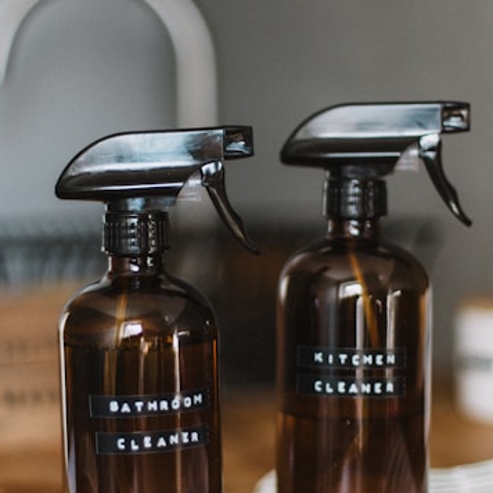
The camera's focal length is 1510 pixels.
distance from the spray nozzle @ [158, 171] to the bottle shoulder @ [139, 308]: 6.7cm
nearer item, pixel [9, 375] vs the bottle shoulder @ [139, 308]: the bottle shoulder @ [139, 308]
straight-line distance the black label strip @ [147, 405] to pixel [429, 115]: 21.4cm
